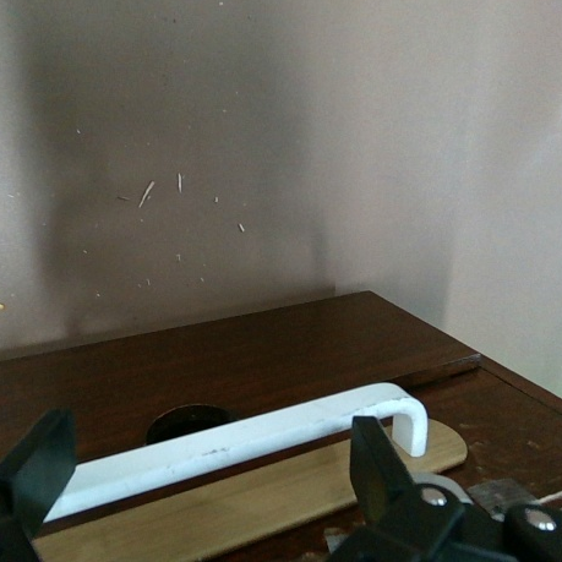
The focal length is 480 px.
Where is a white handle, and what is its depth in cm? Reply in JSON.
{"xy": [109, 479], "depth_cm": 14.6}
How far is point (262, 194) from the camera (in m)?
0.304
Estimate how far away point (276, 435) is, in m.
0.163
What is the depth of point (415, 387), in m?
0.242
